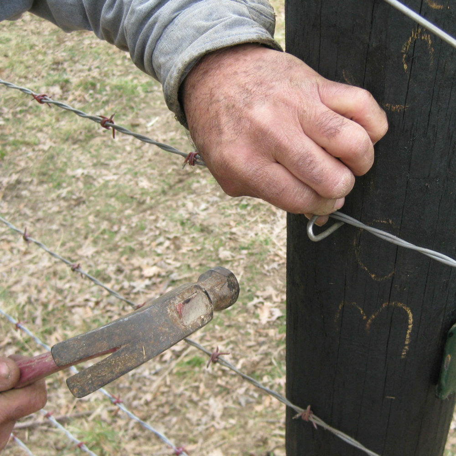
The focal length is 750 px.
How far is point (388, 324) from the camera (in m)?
0.513
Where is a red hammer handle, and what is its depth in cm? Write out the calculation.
Pixel: (45, 367)
Edge pixels: (21, 372), (117, 348)
Apparent size = sqrt((117 - 21)^2 + (372 - 348)^2) = 99 px
Real size: about 7.2 cm
Distance = focal length * real size / apparent size = 750 * 7.2 / 99 = 54.5 cm
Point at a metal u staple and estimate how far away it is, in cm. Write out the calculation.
Pixel: (324, 232)
Edge pixels: (307, 231), (344, 224)
Apparent size = sqrt((344 - 307)^2 + (231 - 224)^2) = 38 px
Real size: about 2.4 cm
Distance = focal length * real size / apparent size = 750 * 2.4 / 38 = 47.4 cm
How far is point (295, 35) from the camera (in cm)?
45.9
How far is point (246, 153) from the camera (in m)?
0.432
